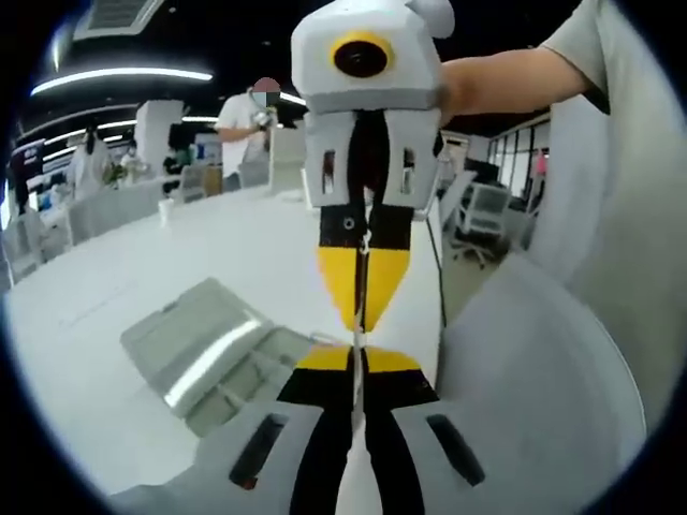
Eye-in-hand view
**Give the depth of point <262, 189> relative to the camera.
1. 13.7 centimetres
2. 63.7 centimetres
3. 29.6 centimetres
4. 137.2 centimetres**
4

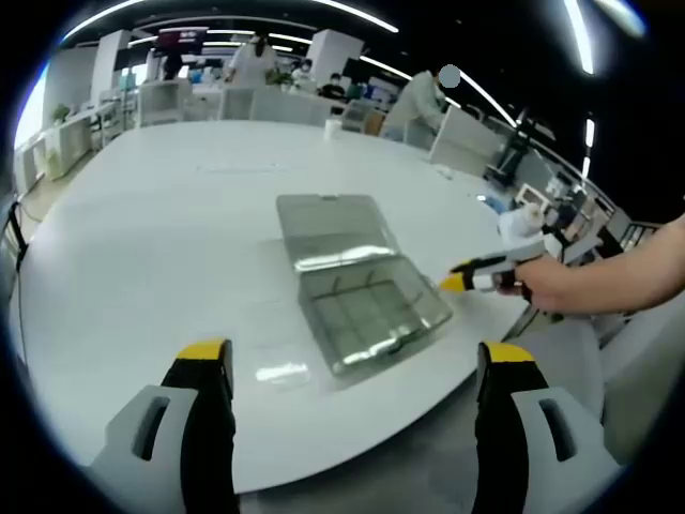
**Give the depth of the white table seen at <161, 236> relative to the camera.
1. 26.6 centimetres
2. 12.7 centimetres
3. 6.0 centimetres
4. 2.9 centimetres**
1

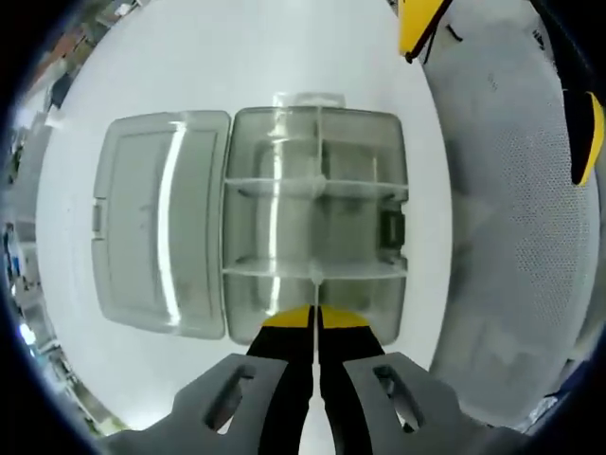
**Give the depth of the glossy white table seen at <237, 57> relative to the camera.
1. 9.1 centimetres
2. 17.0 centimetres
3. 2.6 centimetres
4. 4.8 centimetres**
2

